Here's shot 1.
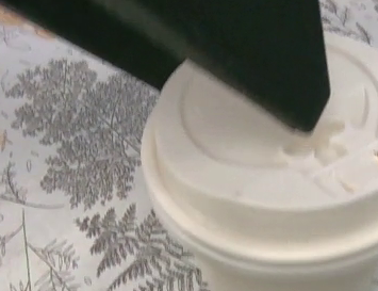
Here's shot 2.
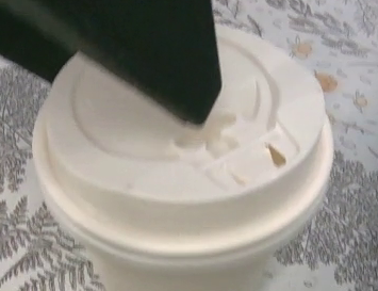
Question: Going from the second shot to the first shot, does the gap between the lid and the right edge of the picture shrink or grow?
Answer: shrink

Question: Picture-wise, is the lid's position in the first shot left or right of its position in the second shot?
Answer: right

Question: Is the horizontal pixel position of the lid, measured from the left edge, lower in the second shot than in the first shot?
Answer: yes

